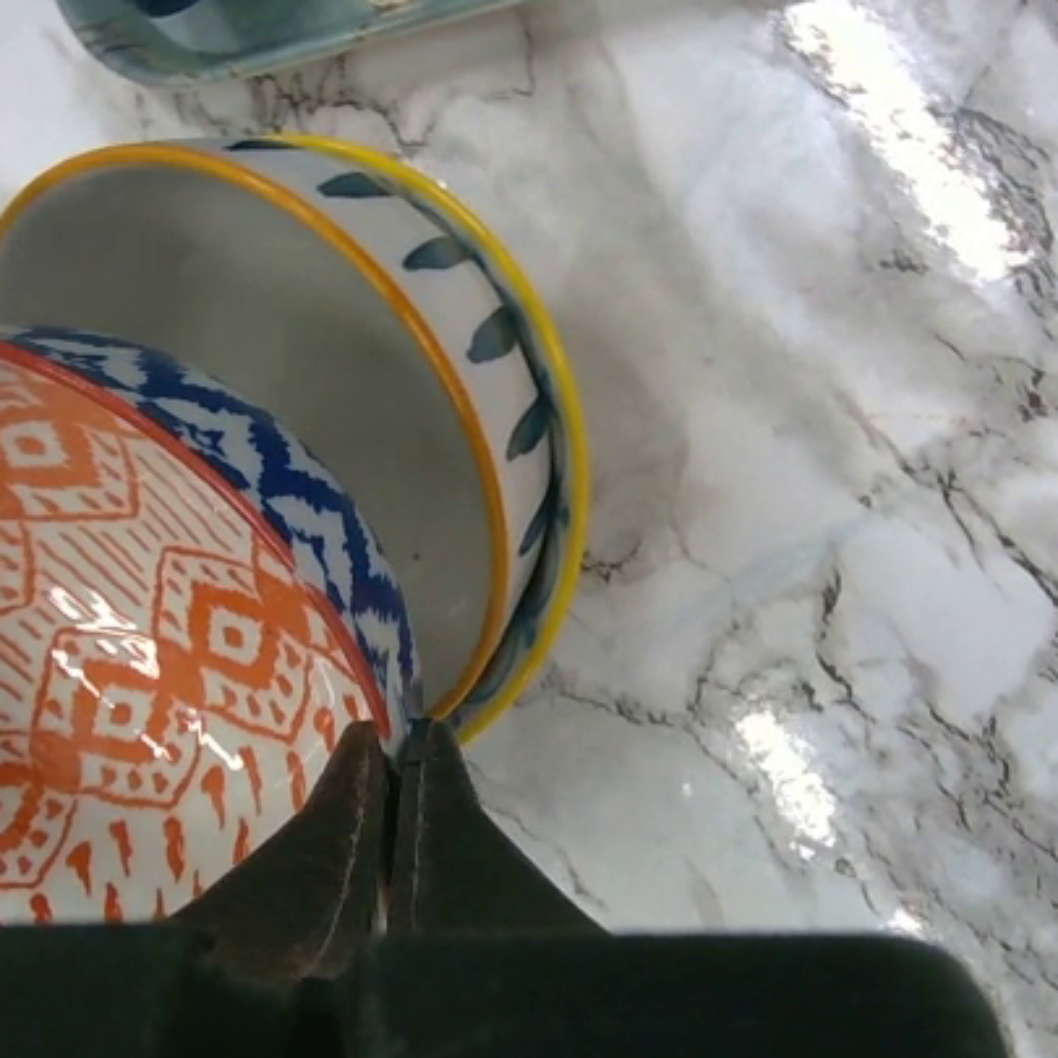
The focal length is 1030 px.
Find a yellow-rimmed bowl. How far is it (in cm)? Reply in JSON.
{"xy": [312, 346], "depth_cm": 15.2}
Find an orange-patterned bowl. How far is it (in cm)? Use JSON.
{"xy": [48, 662], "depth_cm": 18.8}
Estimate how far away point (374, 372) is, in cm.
15.0
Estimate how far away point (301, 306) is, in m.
0.150
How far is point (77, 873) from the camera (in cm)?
18.6
